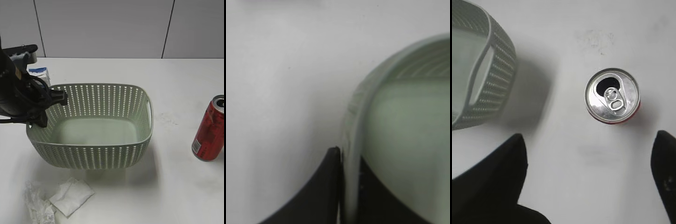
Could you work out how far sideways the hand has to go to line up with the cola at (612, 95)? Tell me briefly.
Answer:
Estimate: 2.3 centimeters right.
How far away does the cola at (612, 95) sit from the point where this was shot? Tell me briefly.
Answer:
Looks like 21.2 centimeters.
